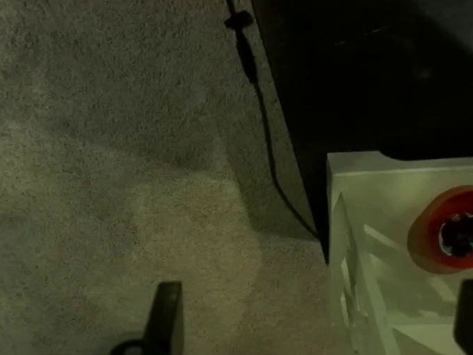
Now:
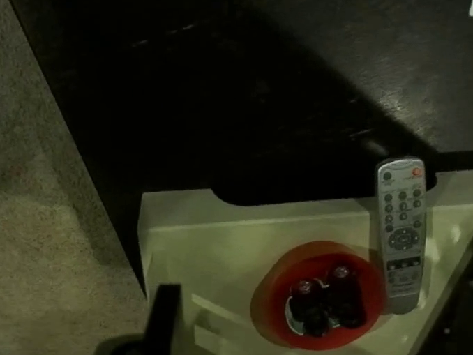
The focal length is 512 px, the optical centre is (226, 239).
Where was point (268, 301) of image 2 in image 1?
[424, 230]
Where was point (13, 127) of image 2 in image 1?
[199, 117]
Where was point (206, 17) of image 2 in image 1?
[388, 24]
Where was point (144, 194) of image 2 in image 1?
[328, 154]
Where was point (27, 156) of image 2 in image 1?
[206, 140]
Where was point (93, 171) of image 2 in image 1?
[293, 136]
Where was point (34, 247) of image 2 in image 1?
[203, 214]
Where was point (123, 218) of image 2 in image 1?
[310, 172]
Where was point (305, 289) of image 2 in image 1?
[455, 218]
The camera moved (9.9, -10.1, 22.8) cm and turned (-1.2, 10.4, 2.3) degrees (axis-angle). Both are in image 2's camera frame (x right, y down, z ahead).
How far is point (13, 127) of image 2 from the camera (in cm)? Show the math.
Match in image 1: (199, 117)
Lens distortion: small
Corrected for the turn = (199, 117) rotated by (1.2, -10.4, -2.3) degrees = (98, 105)
Shift in x = 98 - 13 = 85 px
Pixels from centre = 98 - 226 = -128 px
Depth = (focal length * move right - pixels from centre * move ahead) / shift = (512 * 9.9 - (-128) * 22.8) / 85 = (5068.8 - (-2918.4)) / 85 = 7987.2 / 85 = 94.0 cm
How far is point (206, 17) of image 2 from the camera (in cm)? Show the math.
Match in image 1: (388, 24)
Lens distortion: small
Corrected for the turn = (388, 24) rotated by (1.2, -10.4, -2.3) degrees = (283, 15)
Shift in x = 283 - 206 = 77 px
Pixels from centre = 283 - 226 = 57 px
Depth = (focal length * move right - pixels from centre * move ahead) / shift = (512 * 9.9 - 57 * 22.8) / 77 = (5068.8 - 1299.6) / 77 = 3769.2 / 77 = 49.0 cm
